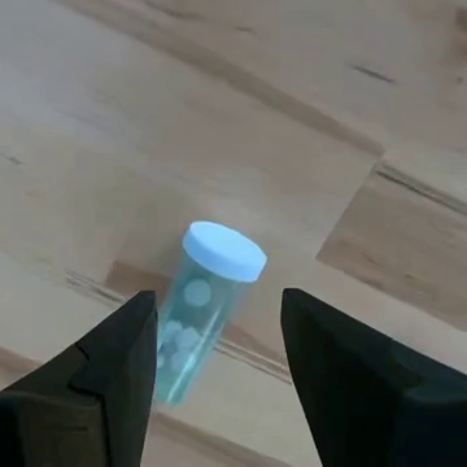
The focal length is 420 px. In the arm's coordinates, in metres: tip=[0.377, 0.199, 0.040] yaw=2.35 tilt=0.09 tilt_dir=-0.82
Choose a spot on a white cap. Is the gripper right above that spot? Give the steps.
White cap: pixel (222, 251)
Spot straight below the gripper: (226, 254)
Gap right in the picture ≈ -0.001 m
Gap up in the picture ≈ 0.001 m
Picture right, in the arm's axes = (cos(yaw), sin(yaw)) = (cos(2.35), sin(2.35)) = (-0.703, 0.711)
Picture up, in the arm's axes = (-sin(yaw), cos(yaw)) = (-0.711, -0.703)
Move = gap right × picture right + gap up × picture up = -0.001 × (-0.703, 0.711) + 0.001 × (-0.711, -0.703) = (0.000, -0.001) m
New position = tip + move = (0.377, 0.199) + (0.000, -0.001) = (0.377, 0.198) m
Length of the move = √(0.000² + (-0.001)²) = 0.001 m
Lined up (within 0.02 m)? 0.001 < 0.02, so yes
